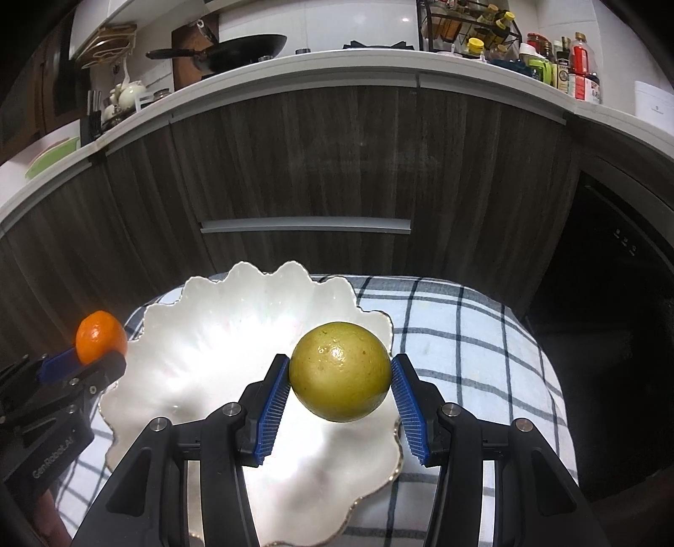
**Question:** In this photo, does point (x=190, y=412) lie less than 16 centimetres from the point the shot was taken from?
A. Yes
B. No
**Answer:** B

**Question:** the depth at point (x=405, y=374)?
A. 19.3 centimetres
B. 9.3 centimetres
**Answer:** B

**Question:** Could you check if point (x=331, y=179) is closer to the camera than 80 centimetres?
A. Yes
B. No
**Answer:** A

